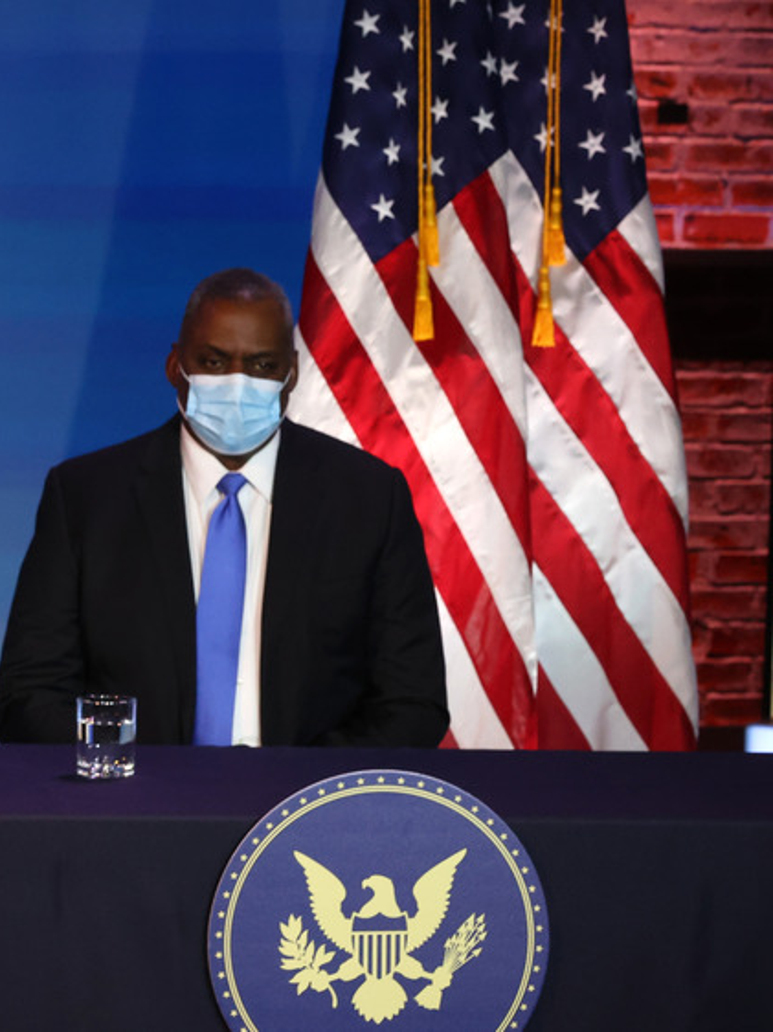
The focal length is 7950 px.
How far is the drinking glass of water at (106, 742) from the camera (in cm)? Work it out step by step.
Opposite edges: (106, 694), (106, 779)
True span ≈ 9.4 cm
Span in the image = 779 - 694 = 85 px
Distance = focal length × true span / span in the image = 7950 × 9.4 / 85 = 879.2 cm
